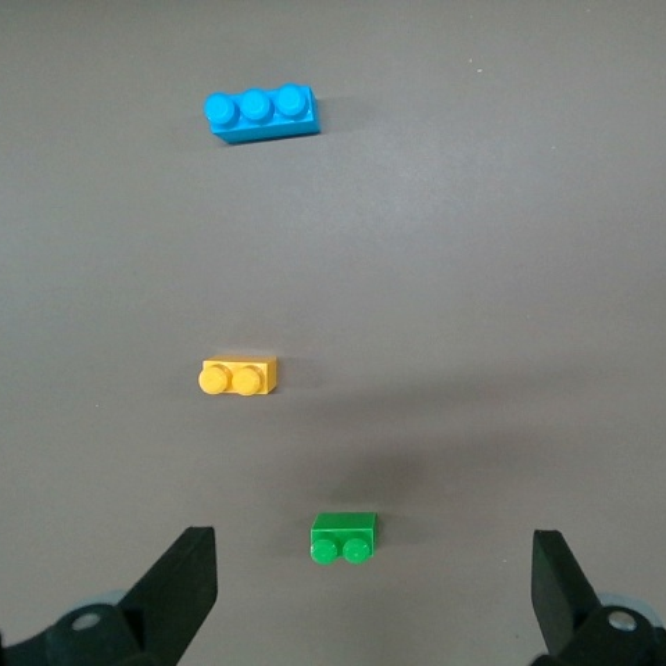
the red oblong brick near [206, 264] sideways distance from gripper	No red oblong brick in view.
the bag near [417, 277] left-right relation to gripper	Not in frame.
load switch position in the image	Load switch not visible.
fingertip-to-green two-stud brick near [343, 539] lateral offset	Left: 57 mm.
pixel of the yellow block	[237, 376]
